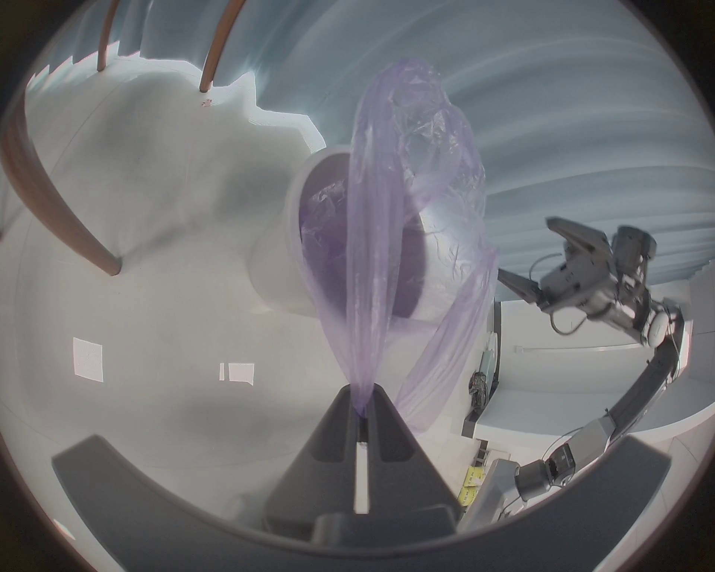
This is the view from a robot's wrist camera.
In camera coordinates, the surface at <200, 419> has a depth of 217 millimetres.
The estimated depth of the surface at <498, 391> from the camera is 1686 millimetres.
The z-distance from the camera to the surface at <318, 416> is 370 millimetres.
